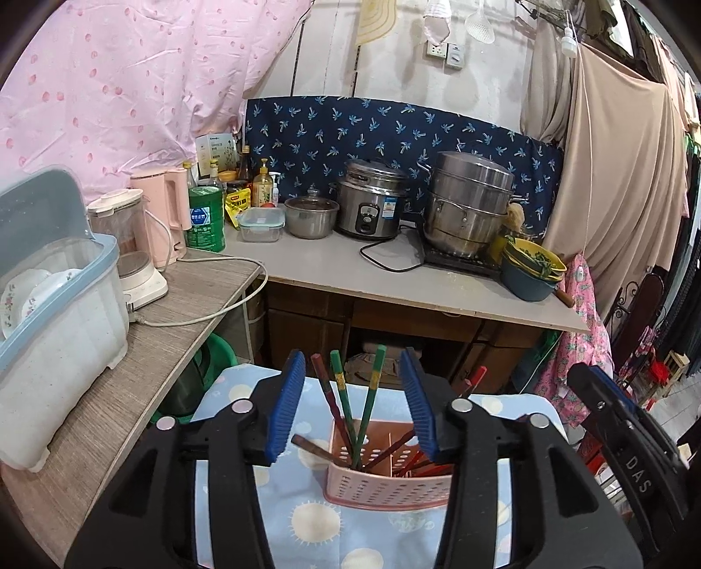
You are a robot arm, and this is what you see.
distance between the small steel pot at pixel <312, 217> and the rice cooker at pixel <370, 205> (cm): 19
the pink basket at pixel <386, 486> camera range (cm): 21
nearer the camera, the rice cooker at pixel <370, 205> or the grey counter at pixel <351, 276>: grey counter
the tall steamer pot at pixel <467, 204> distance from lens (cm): 73
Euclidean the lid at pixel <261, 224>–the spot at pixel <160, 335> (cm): 48
